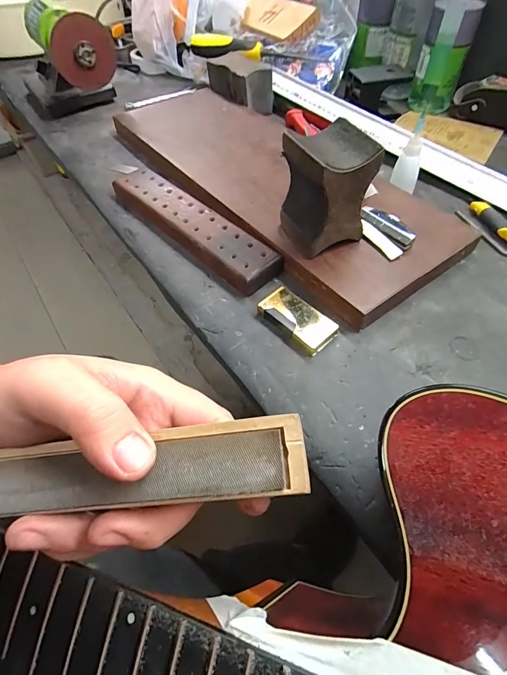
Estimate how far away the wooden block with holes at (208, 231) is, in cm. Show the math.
Edge pixels: (117, 179), (270, 281)
Physical span ~ 20.6 cm
Span in the image = sqrt((270 - 117)**2 + (281 - 179)**2) = 184 px
Focal length ~ 360 px
Distance from the camera = focal length * physical span / span in the image = 360 * 20.6 / 184 = 40.3 cm
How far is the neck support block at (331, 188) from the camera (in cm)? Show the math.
Edge pixels: (332, 122), (331, 246)
Physical span ~ 11.2 cm
Span in the image = sqrt((332 - 331)**2 + (246 - 122)**2) = 124 px
Distance from the camera = focal length * physical span / span in the image = 360 * 11.2 / 124 = 32.5 cm
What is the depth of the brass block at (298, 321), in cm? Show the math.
Edge pixels: (268, 295), (328, 344)
Physical span ~ 7.0 cm
Span in the image = sqrt((328 - 268)**2 + (344 - 295)**2) = 77 px
Distance from the camera = focal length * physical span / span in the image = 360 * 7.0 / 77 = 32.7 cm
